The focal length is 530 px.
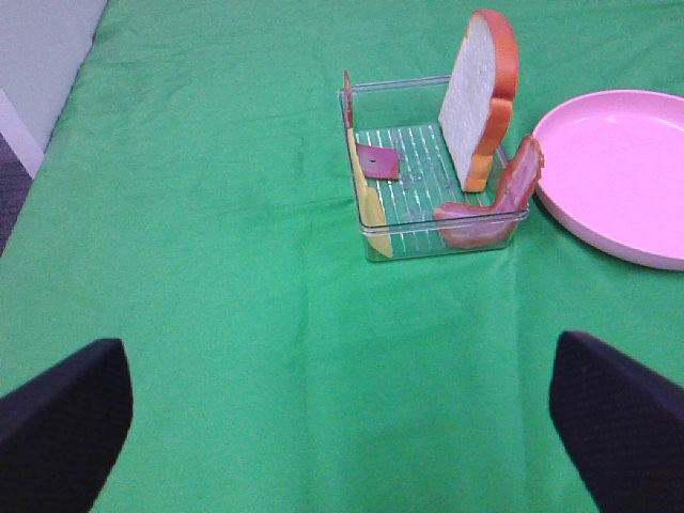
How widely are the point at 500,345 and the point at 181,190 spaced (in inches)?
12.66

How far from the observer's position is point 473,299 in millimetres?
418

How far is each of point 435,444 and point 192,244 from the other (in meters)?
0.260

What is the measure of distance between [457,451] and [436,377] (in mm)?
51

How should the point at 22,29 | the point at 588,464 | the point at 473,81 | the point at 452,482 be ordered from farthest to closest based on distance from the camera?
the point at 22,29 > the point at 473,81 > the point at 452,482 > the point at 588,464

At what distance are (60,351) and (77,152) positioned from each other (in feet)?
0.771

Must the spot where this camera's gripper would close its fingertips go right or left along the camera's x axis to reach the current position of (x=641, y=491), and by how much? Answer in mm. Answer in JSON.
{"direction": "right", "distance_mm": 52}

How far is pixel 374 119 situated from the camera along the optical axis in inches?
21.66

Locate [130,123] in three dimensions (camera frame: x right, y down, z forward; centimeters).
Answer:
(-22.8, -12.0, 58.0)

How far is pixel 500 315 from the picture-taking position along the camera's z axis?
1.336 ft

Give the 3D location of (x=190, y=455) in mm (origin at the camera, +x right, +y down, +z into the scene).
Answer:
(-99, 148, 352)

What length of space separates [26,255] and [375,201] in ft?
1.023

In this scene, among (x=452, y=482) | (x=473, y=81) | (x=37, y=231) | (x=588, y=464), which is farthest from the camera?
(x=37, y=231)

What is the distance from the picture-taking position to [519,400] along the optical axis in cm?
36.6

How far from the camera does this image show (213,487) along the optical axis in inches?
13.36

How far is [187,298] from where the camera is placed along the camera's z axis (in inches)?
16.97

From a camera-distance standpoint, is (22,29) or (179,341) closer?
(179,341)

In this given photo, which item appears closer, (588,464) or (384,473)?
(588,464)

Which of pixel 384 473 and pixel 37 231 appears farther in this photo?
pixel 37 231

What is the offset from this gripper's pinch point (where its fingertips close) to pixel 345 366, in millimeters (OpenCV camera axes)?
(4, 66, 267)

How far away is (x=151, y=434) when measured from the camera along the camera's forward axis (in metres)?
0.363

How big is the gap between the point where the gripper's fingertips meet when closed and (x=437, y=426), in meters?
0.265

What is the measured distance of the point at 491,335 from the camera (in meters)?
0.398

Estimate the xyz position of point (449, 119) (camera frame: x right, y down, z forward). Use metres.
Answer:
(0.106, -0.110, 0.513)

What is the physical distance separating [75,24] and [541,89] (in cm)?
56.0

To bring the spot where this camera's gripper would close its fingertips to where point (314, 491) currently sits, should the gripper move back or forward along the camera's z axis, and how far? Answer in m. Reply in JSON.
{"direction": "forward", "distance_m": 0.215}

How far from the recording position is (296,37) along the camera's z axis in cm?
67.7
